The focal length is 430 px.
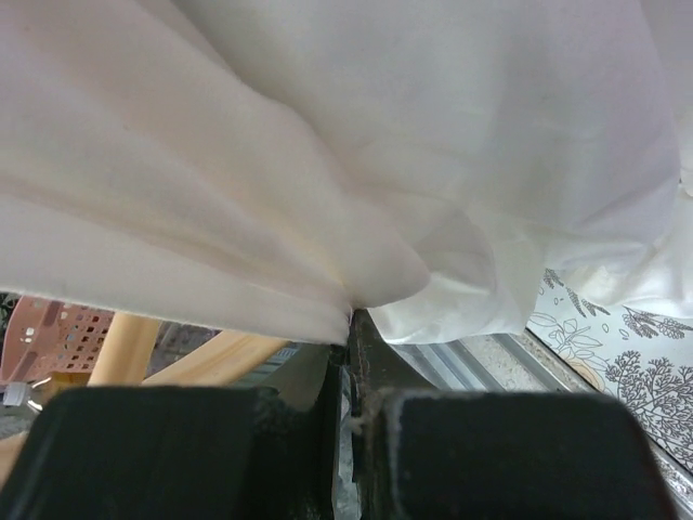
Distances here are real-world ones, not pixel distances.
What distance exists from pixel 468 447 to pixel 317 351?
0.245 feet

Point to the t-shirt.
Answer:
(357, 195)

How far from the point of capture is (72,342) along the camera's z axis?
0.67 m

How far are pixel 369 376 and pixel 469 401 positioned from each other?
0.180ft

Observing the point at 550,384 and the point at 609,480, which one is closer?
the point at 609,480

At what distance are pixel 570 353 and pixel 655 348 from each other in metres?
0.05

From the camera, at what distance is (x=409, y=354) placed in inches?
14.12

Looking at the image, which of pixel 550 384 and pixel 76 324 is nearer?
pixel 550 384

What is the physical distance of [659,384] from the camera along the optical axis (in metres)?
0.23

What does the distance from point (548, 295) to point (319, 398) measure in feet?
0.85

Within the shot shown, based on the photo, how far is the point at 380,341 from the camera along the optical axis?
11.2 cm

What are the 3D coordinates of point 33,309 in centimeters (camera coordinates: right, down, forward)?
(-60.6, 8.5, 79.9)

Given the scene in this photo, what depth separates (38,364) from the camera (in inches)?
25.72

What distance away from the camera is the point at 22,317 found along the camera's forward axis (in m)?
0.79

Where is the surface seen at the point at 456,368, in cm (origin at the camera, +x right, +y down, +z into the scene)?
(8.1, 8.0, 32.4)

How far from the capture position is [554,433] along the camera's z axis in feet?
0.11

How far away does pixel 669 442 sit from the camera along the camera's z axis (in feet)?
0.74

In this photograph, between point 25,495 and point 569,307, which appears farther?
point 569,307
